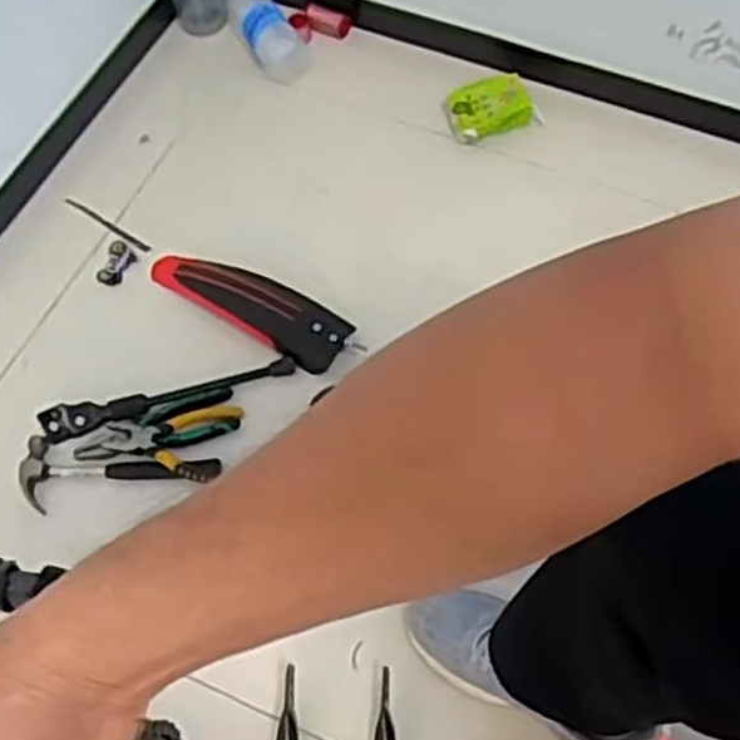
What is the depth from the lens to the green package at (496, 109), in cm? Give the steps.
Opposite edges: (447, 124), (530, 93)
True size across the view: about 12.4 cm
Apparent size = sqrt((530 - 447)^2 + (124 - 93)^2) = 89 px
Focal length: about 890 px
Distance from the camera = focal length * true size / apparent size = 890 * 12.4 / 89 = 124.0 cm
